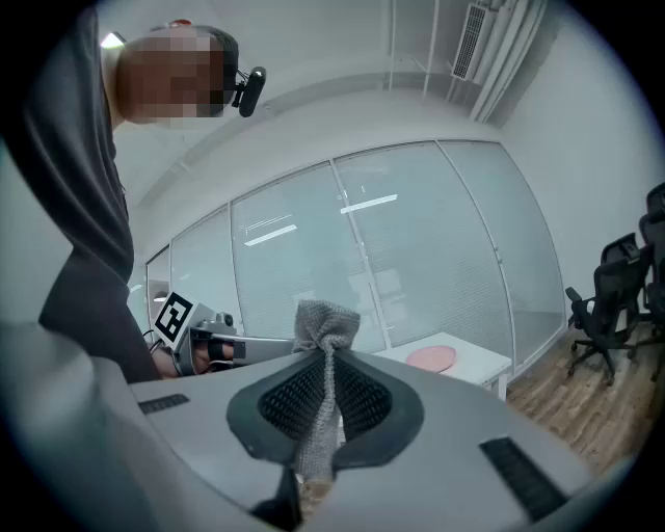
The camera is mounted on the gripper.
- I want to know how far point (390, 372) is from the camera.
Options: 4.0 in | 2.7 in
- 2.7 in
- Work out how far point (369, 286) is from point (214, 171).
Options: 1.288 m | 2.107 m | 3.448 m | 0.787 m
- 2.107 m
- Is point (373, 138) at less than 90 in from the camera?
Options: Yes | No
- Yes
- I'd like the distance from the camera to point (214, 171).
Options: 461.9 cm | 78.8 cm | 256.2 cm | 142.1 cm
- 142.1 cm
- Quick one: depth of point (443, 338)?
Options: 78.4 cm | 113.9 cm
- 78.4 cm
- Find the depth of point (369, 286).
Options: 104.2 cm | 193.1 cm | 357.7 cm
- 104.2 cm
